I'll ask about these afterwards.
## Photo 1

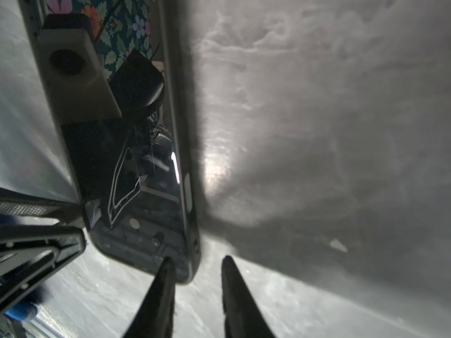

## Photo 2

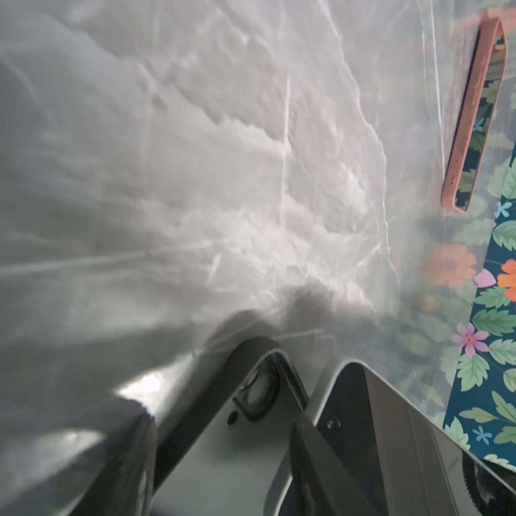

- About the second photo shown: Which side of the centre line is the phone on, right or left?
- Right
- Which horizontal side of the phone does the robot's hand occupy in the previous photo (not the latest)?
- Right
